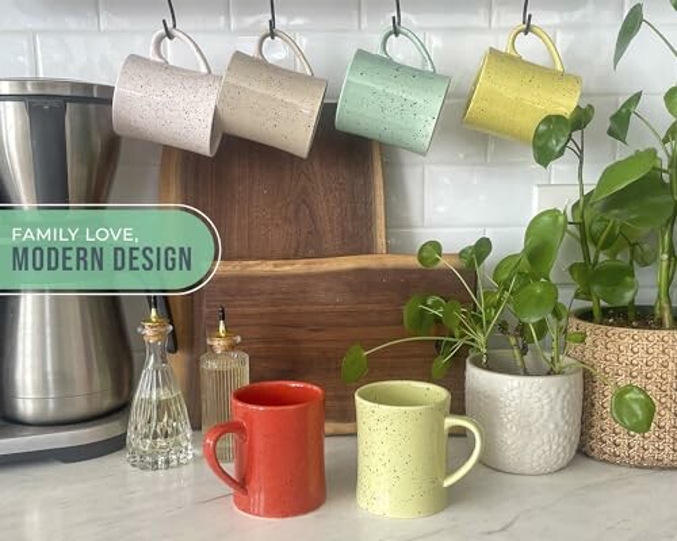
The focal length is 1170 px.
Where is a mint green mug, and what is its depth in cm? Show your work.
Pixel: (391, 98)
Opposite edges: (345, 73), (436, 121)
Apparent size = sqrt((436 - 345)^2 + (121 - 73)^2) = 103 px
Real size ≈ 9.8 cm
Distance from the camera = focal length * real size / apparent size = 1170 * 9.8 / 103 = 111.3 cm
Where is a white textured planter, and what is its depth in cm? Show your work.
Pixel: (524, 415)
Opposite edges: (467, 363), (572, 457)
Apparent size = sqrt((572 - 467)^2 + (457 - 363)^2) = 141 px
Real size ≈ 12.9 cm
Distance from the camera = focal length * real size / apparent size = 1170 * 12.9 / 141 = 107.0 cm
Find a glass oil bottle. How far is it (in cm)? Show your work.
Pixel: (157, 406)
Opposite edges: (155, 298), (160, 468)
Apparent size = sqrt((160 - 155)^2 + (468 - 298)^2) = 170 px
Real size ≈ 16.3 cm
Distance from the camera = focal length * real size / apparent size = 1170 * 16.3 / 170 = 112.2 cm
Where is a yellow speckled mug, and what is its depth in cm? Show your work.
Pixel: (406, 448)
Opposite edges: (405, 517), (408, 382)
Apparent size = sqrt((408 - 405)^2 + (517 - 382)^2) = 135 px
Real size ≈ 11.6 cm
Distance from the camera = focal length * real size / apparent size = 1170 * 11.6 / 135 = 100.5 cm
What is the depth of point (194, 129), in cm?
112.4
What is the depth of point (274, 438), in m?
0.996
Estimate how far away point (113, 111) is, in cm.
111.5
